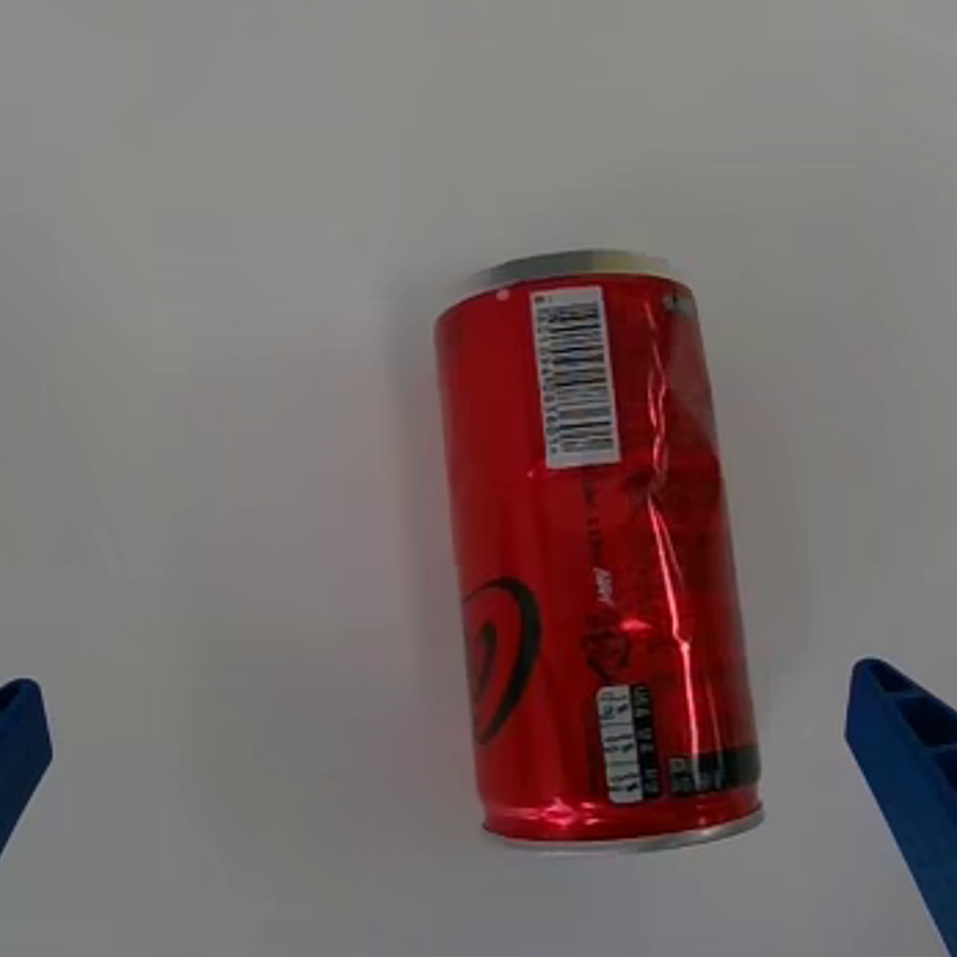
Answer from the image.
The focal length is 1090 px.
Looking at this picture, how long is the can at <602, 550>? It comes to about 0.103 m.
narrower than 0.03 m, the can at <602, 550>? no
